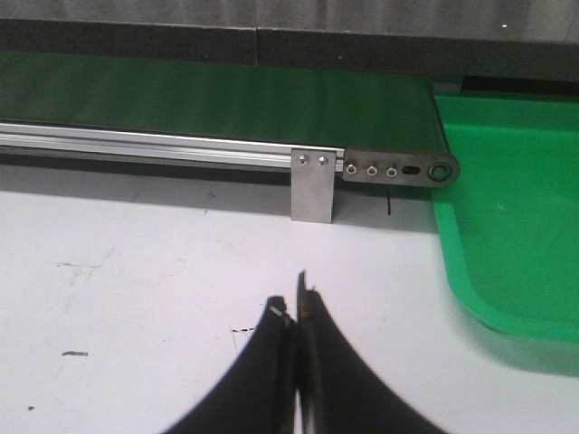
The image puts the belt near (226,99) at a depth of 38.8 centimetres.
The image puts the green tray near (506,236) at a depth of 35.2 centimetres.
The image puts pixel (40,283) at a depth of 31.2 centimetres.
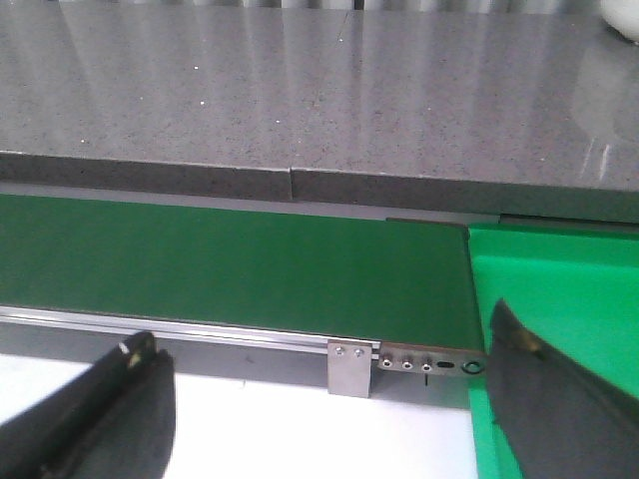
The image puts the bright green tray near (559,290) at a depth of 50.3 centimetres.
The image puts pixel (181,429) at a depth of 39.3 centimetres.
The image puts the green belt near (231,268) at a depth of 43.4 centimetres.
